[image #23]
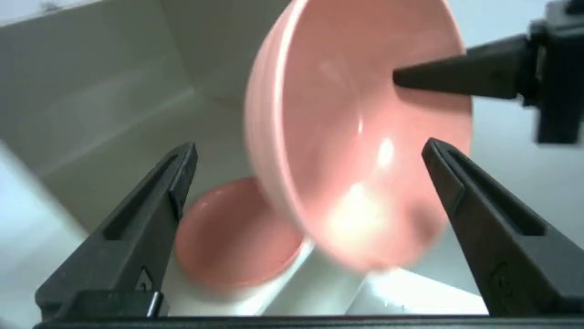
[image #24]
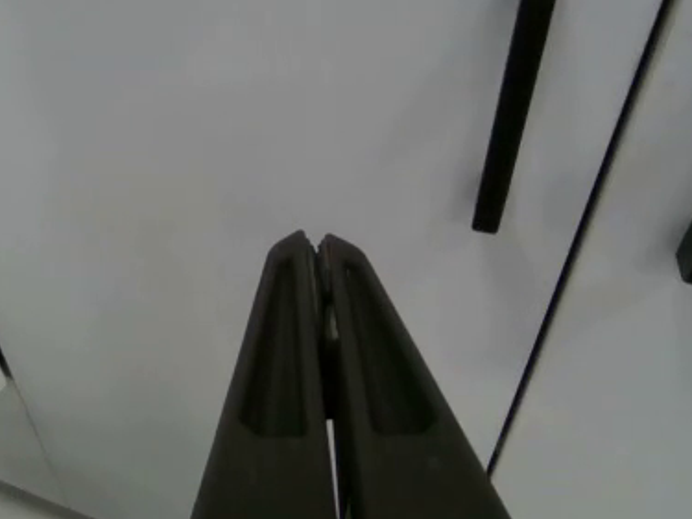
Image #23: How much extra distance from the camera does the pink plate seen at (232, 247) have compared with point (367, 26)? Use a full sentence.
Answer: The range offset of the pink plate seen at (232, 247) beyond point (367, 26) is 167 mm.
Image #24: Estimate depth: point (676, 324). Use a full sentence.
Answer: Measured from the camera, point (676, 324) is 282 mm away.
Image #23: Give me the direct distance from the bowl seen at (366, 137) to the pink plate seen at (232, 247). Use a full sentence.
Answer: The bowl seen at (366, 137) and the pink plate seen at (232, 247) sit about 221 mm from each other.
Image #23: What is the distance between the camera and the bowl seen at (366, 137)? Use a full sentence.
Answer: Seen from the camera, the bowl seen at (366, 137) lies at a depth of 222 mm.
